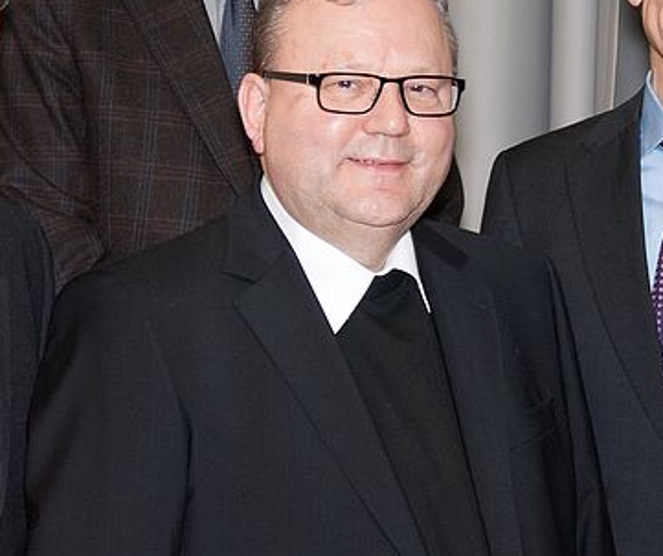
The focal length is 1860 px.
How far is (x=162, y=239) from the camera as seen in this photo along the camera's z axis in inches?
88.5

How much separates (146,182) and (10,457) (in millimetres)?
558

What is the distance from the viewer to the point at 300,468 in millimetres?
1660

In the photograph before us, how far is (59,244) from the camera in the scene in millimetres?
2185

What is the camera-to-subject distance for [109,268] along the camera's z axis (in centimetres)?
173

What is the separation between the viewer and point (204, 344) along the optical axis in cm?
167

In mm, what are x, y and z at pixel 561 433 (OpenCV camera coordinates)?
(228, 155, 1858)

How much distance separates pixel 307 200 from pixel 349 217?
0.05 metres

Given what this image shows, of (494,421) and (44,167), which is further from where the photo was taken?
(44,167)

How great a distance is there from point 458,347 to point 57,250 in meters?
0.59

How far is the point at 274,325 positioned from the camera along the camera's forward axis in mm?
1690

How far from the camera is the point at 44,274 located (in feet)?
6.51

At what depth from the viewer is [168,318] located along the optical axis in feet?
5.49

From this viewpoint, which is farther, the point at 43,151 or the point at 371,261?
the point at 43,151

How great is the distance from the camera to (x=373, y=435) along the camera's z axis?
65.9 inches

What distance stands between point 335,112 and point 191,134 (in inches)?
23.0

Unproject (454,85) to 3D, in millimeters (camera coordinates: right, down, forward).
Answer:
(117, -183, 1760)

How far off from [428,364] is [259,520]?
25cm

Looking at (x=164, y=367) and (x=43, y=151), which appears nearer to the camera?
(x=164, y=367)

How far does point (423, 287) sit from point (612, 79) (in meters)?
1.47

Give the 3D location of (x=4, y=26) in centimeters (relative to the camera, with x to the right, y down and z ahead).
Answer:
(-40, -31, 229)
